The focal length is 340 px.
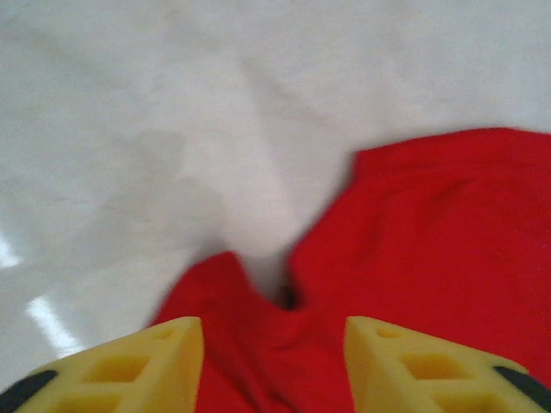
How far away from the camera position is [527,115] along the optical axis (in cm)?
25.8

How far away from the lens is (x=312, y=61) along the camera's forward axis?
19.7 centimetres

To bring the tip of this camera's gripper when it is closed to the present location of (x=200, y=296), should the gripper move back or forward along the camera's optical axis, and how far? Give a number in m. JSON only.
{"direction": "forward", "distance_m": 0.098}

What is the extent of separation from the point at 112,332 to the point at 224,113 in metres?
0.135

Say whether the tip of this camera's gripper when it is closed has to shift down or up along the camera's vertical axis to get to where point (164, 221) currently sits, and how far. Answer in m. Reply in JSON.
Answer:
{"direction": "up", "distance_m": 0.028}

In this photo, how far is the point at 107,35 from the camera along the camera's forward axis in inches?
6.39

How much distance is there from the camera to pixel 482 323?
26.5 centimetres

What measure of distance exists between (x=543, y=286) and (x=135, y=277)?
0.324m

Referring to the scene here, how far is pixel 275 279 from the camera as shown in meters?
0.210

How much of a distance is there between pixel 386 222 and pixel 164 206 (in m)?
0.142

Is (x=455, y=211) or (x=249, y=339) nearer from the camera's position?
(x=249, y=339)

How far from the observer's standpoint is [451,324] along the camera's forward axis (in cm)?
25.3

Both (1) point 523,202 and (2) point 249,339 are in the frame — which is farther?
(1) point 523,202

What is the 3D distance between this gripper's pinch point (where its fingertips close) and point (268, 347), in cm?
12.1

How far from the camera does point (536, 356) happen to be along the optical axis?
0.292m

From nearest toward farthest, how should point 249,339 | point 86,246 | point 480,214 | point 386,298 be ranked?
point 86,246 < point 249,339 < point 386,298 < point 480,214

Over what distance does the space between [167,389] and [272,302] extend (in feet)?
0.482

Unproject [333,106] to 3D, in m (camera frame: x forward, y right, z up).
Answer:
(0.205, 0.038, 0.062)

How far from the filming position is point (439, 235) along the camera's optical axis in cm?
24.1

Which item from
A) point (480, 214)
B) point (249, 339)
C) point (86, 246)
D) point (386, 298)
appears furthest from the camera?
point (480, 214)

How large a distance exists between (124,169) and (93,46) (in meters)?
0.061

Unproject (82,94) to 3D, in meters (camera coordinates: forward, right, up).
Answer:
(0.162, -0.091, 0.055)

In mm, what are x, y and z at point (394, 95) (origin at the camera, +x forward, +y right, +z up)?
(218, 80, 72)

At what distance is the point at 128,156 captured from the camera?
0.173 meters

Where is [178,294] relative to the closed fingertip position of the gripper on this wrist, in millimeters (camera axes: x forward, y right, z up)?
(96, -52, -14)

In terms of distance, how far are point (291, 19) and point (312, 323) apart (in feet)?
0.594

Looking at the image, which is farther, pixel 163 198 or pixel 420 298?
pixel 420 298
